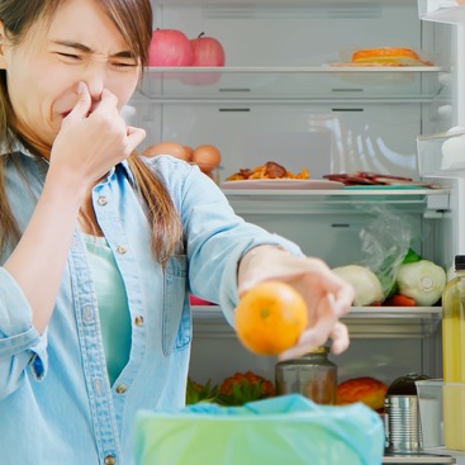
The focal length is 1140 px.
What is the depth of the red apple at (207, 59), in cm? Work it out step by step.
Edges: (202, 32), (202, 85)
Actual size ~ 12.0 cm
Size in the image = 85 - 32 = 53 px
Depth = focal length * actual size / size in the image = 1140 * 12.0 / 53 = 258.1 cm
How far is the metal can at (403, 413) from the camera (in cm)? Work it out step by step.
Edges: (408, 374), (400, 454)
Actual size ~ 16.5 cm
Size in the image = sqrt((408 - 400)**2 + (454 - 374)**2) = 80 px
Depth = focal length * actual size / size in the image = 1140 * 16.5 / 80 = 235.1 cm
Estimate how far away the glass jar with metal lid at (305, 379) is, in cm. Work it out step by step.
Edges: (274, 375), (337, 375)
Actual size ~ 13.7 cm
Size in the image = 337 - 274 = 63 px
Depth = focal length * actual size / size in the image = 1140 * 13.7 / 63 = 247.9 cm
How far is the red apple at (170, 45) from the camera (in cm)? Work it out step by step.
Edges: (148, 50), (192, 50)
Actual size ~ 9.8 cm
Size in the image = 192 - 148 = 44 px
Depth = focal length * actual size / size in the image = 1140 * 9.8 / 44 = 253.9 cm
